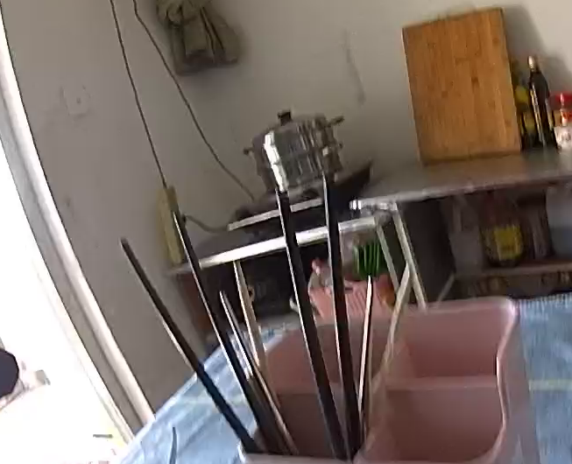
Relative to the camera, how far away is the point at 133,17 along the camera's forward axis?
1.647 metres

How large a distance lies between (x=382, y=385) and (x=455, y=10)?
149.0 cm

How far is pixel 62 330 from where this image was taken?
1.483 meters

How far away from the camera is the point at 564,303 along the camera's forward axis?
0.502 meters

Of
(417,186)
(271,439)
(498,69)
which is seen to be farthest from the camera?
(498,69)

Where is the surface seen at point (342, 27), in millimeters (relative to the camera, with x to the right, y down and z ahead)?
(139, -669, 1667)

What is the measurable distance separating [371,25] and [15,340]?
3.194 meters

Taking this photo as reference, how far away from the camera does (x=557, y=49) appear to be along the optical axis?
1.354m

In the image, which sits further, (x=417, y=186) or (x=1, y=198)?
(x=1, y=198)

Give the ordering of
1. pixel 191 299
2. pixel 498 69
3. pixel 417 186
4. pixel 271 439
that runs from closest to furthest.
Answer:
pixel 271 439, pixel 417 186, pixel 498 69, pixel 191 299

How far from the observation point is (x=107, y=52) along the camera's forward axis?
5.112ft

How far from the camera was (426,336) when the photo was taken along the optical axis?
0.951 feet

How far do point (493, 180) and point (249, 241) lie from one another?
0.680m

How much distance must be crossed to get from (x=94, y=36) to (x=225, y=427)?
1398 millimetres

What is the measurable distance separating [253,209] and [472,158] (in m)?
0.624

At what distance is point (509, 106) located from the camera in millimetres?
1404

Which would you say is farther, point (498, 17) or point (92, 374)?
point (92, 374)

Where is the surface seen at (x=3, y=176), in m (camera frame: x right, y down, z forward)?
(-0.809, -0.209, 1.386)

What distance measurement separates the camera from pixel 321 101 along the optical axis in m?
1.776

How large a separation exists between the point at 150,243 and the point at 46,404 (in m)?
2.162

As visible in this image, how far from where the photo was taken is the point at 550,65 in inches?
54.25

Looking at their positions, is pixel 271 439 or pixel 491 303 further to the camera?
pixel 271 439

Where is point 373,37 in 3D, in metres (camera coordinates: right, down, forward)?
(0.233, -0.626, 1.627)
